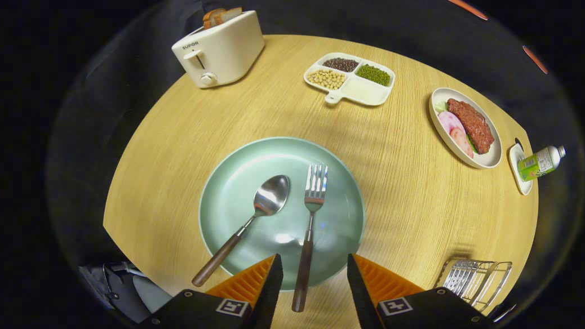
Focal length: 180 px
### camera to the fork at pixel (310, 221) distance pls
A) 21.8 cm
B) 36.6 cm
A) 21.8 cm

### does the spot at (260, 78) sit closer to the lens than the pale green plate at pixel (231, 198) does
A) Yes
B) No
B) No

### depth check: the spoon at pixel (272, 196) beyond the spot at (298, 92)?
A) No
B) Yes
A) No

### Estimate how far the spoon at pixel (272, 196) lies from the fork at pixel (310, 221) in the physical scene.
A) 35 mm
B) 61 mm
B) 61 mm

